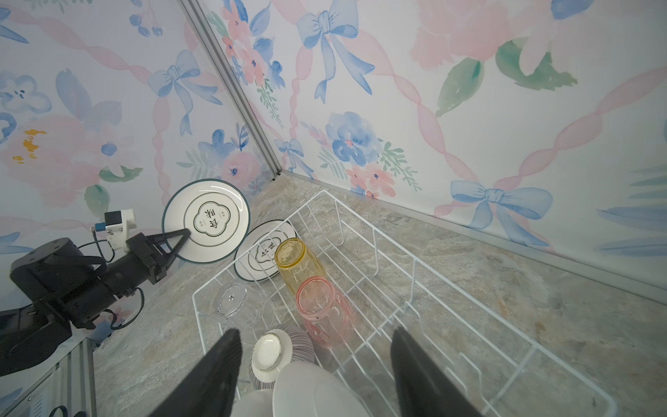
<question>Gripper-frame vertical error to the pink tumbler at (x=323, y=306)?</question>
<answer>down 7.3 in</answer>
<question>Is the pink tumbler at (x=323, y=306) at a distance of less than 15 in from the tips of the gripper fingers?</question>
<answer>yes</answer>
